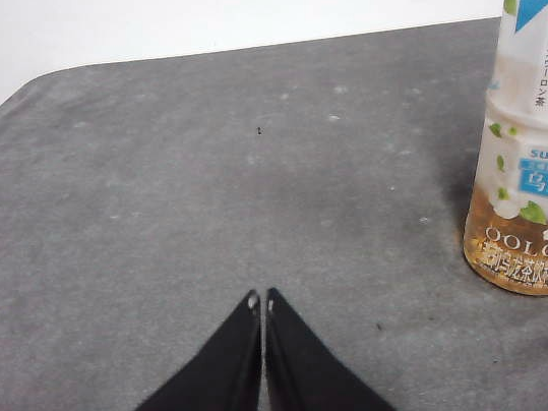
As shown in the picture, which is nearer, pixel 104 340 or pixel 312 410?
pixel 312 410

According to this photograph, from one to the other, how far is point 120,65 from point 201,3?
159 mm

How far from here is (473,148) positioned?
398 mm

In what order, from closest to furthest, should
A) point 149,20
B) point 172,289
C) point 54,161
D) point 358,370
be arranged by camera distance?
point 358,370 → point 172,289 → point 54,161 → point 149,20

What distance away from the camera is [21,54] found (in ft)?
2.239

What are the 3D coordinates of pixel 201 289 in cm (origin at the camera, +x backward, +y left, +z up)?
(-29.6, 4.6, -5.4)

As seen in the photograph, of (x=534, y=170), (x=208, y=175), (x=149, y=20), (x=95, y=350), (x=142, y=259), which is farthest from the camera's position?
(x=149, y=20)

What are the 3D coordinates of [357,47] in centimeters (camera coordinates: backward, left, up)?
(-64.3, -11.6, 22.1)

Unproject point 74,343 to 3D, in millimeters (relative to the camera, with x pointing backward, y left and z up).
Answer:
(-271, 117, -81)

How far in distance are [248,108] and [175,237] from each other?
22.4cm

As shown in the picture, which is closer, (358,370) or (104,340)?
(358,370)

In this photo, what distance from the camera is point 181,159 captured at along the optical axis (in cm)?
43.7

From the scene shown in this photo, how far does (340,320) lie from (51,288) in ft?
0.633

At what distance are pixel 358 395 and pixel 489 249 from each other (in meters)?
0.211

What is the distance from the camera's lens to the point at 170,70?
0.654 meters

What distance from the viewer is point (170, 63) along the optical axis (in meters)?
0.681

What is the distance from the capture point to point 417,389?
0.228m

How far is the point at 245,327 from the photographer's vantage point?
9.9cm

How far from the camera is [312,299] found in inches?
11.01

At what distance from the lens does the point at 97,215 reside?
1.234 ft

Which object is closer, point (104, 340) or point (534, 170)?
point (534, 170)

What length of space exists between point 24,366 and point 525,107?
0.289 m

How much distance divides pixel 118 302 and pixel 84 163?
8.12 inches
